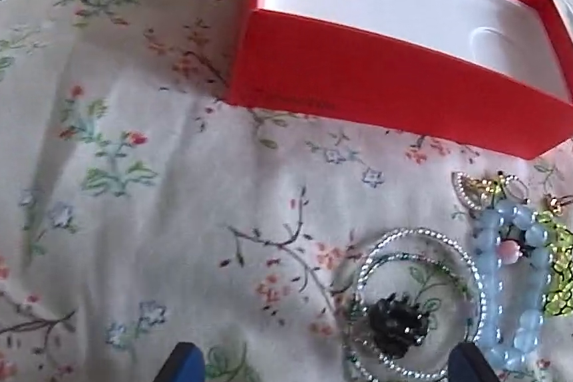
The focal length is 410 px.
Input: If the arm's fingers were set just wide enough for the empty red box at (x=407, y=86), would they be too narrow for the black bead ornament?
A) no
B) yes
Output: A
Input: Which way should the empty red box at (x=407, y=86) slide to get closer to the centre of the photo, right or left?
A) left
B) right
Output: A
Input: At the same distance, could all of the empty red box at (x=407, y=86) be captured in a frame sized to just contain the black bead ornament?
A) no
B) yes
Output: A
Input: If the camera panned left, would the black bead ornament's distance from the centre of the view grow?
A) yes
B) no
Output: A
